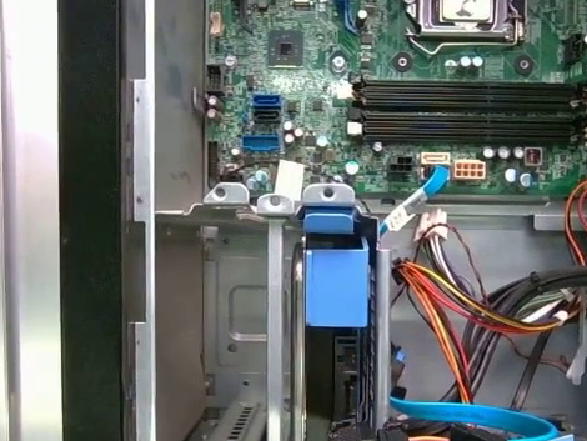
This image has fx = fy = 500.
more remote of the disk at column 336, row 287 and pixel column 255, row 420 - pixel column 255, row 420
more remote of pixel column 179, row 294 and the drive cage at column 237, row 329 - the drive cage at column 237, row 329
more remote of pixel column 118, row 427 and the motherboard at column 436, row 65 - the motherboard at column 436, row 65
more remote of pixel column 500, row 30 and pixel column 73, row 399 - pixel column 500, row 30
